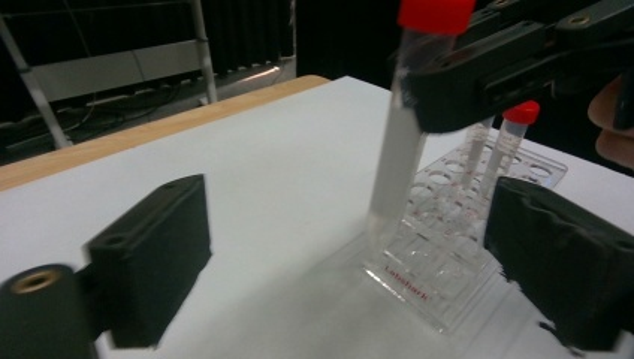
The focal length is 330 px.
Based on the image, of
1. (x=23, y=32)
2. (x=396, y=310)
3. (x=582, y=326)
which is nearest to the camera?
(x=582, y=326)

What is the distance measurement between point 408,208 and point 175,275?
17.8cm

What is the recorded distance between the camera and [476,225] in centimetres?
21.4

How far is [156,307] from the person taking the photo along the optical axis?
0.069m

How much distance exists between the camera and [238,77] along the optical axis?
2356mm

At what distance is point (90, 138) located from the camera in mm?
1604

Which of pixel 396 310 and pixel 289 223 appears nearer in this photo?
pixel 396 310

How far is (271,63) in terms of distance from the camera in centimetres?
257.7

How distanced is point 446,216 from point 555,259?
0.156 metres

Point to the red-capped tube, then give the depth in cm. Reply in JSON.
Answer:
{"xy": [512, 141], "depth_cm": 24.0}

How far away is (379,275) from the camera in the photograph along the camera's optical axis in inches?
10.14

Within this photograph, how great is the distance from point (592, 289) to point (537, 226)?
0.017m

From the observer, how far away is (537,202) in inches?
2.97

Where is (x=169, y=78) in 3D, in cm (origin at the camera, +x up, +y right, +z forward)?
(66.1, -96.0, 210.1)

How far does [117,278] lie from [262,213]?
0.257 metres

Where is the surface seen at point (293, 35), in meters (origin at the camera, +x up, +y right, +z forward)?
(1.113, -0.181, 2.484)

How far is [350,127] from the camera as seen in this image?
0.462 m

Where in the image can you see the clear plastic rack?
(449, 275)

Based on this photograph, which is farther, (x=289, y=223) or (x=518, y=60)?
(x=289, y=223)
